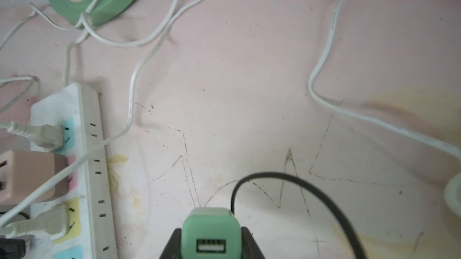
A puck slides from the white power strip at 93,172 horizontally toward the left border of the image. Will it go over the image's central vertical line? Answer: No
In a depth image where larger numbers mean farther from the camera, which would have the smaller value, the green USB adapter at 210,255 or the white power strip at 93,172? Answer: The green USB adapter
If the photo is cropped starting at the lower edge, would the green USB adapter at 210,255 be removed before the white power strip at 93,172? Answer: Yes
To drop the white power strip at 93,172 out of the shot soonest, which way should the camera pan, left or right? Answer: Right
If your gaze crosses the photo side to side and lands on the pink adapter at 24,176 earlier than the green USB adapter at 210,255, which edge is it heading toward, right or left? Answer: Right
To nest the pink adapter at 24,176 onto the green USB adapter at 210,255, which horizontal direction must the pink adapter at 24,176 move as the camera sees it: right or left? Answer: Right
